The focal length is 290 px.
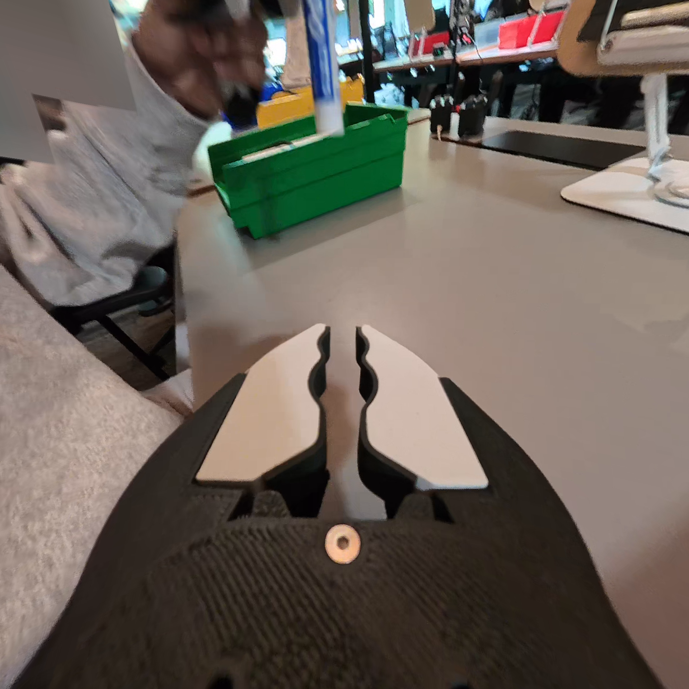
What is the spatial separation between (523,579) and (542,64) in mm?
2346

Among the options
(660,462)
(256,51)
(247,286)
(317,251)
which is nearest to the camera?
(660,462)

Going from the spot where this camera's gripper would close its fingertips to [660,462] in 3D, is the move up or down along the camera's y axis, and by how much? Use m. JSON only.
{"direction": "down", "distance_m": 0.070}

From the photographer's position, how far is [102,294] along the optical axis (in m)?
0.34

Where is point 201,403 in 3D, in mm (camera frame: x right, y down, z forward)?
(-118, 48, 238)

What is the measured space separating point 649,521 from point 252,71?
1.251ft

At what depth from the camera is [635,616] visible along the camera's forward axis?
0.12 meters

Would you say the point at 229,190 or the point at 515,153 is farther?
the point at 515,153

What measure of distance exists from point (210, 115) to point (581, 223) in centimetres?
40.0

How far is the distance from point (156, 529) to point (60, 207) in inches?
14.32

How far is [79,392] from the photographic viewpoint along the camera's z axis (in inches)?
9.89

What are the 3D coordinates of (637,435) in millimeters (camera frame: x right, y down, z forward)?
(169, 52, 167)

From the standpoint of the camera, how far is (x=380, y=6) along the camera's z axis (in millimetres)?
4715

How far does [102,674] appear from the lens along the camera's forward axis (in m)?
0.04

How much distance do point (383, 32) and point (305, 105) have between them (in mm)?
4967

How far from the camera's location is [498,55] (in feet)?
5.19

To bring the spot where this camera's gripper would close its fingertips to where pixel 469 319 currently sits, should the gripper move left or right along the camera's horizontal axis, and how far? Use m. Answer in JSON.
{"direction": "right", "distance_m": 0.110}

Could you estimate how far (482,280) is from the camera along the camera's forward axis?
285 mm

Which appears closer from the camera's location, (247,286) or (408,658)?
(408,658)

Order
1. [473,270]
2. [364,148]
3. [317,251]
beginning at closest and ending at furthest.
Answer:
[473,270] → [317,251] → [364,148]

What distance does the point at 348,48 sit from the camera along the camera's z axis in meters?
3.70

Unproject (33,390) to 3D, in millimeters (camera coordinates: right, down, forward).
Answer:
(-242, 36, 225)

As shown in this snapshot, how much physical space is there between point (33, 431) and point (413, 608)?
11.21 inches

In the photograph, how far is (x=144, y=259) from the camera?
35.8cm

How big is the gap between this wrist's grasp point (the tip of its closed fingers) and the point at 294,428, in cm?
7.6

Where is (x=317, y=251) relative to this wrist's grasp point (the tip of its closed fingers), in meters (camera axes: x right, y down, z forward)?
(-0.036, -0.117, 0.237)

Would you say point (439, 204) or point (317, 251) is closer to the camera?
point (317, 251)
